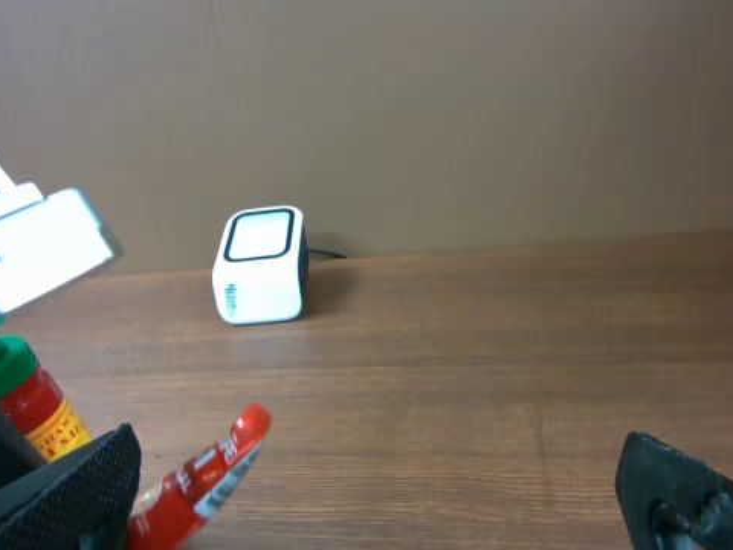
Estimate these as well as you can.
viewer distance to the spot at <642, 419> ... 33.5 cm.
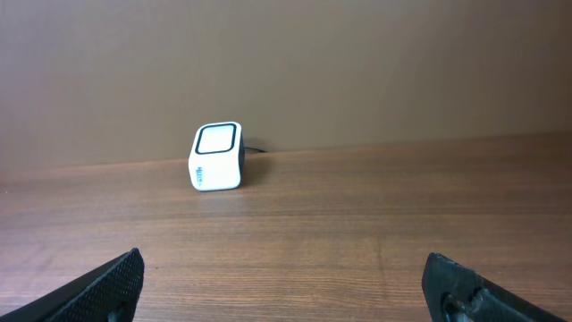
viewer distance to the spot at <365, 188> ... 47.0 cm.
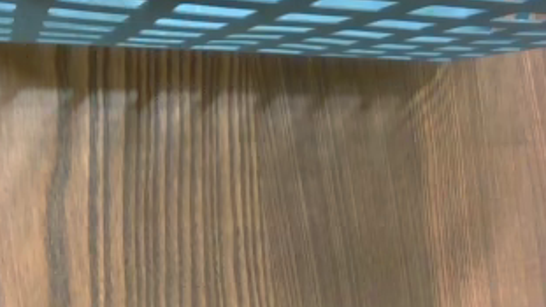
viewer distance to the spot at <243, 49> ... 29.7 cm.
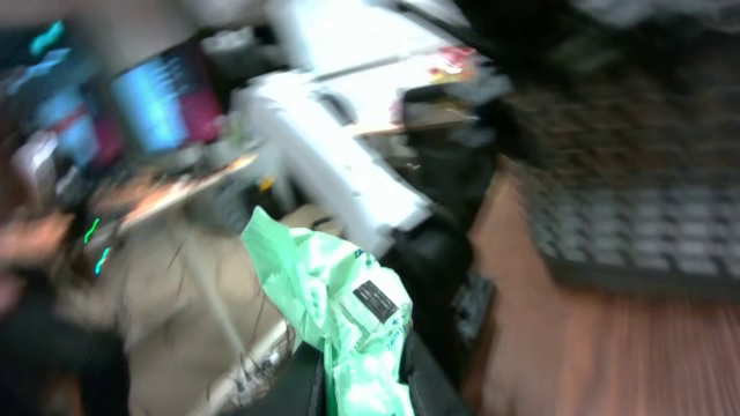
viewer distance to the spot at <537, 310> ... 43.4 cm.
